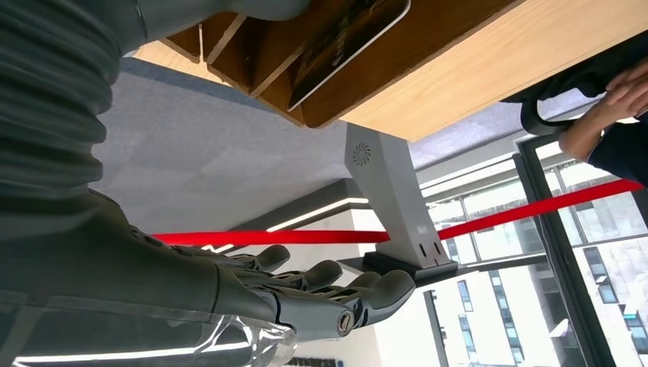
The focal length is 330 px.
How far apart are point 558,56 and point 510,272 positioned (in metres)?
3.911

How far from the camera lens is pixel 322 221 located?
3836 mm

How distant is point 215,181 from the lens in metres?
2.975

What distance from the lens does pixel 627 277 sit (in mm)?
3058

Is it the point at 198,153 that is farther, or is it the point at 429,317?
the point at 429,317

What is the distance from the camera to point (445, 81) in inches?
17.24

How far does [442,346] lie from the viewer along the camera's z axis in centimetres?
399.6

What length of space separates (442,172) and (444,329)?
1.983 m

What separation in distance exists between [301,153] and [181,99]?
3.813 ft

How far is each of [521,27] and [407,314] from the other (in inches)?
152.79

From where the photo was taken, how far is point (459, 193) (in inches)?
173.94

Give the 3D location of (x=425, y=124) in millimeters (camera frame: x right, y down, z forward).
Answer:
(173, -108, 560)

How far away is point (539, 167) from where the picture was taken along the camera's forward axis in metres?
3.469

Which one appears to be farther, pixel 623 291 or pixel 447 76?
pixel 623 291

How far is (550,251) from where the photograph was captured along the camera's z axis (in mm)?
3234

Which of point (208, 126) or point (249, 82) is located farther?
point (208, 126)

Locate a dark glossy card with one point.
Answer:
(347, 43)

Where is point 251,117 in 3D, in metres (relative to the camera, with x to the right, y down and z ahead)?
(-0.445, -0.432, 2.023)
